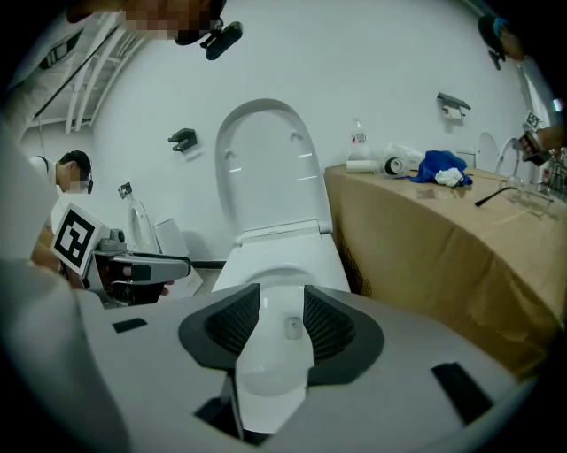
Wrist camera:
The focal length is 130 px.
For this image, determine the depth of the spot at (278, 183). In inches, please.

18.6 in

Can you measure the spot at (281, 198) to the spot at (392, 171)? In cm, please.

35.5 cm

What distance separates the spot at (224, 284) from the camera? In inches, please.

13.6 in

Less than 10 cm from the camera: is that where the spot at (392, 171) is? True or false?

false

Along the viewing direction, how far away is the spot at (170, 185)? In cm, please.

86.0 cm

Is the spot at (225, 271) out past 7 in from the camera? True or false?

true

